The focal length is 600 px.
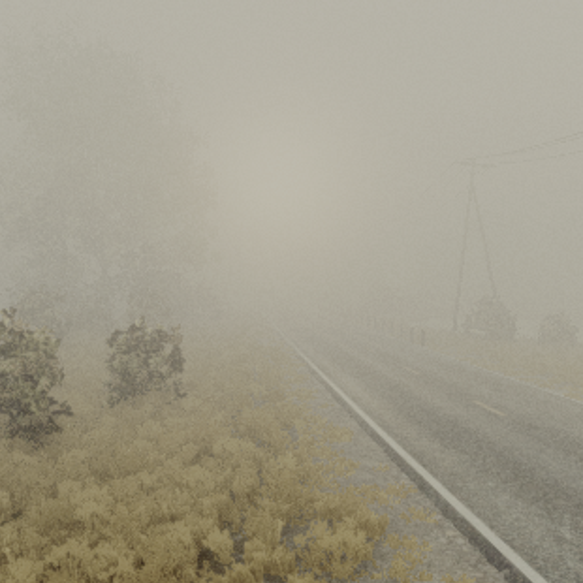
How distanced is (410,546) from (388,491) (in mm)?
2254

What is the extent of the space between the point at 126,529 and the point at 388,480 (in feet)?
16.4

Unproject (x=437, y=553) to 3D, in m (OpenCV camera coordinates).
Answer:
(2.04, 3.67, 7.82)

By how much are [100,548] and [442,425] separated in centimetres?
935

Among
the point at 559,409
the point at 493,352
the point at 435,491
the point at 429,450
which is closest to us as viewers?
the point at 435,491

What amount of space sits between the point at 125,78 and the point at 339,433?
113 ft

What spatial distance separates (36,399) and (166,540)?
612cm

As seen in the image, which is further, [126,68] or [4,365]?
[126,68]

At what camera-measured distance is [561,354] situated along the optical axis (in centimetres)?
3088

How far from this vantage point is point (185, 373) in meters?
23.1

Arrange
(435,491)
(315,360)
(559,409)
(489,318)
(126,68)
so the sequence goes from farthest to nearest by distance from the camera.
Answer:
(126,68)
(489,318)
(315,360)
(559,409)
(435,491)

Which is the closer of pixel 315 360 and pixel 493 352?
pixel 315 360

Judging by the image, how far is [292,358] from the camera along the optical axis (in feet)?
95.8

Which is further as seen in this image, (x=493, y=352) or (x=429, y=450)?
(x=493, y=352)

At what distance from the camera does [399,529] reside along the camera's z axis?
8658 mm

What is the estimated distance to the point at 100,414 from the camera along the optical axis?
52.7 ft

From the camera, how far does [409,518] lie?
887 cm

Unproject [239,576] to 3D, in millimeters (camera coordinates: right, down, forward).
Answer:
(-630, 3505, 6893)
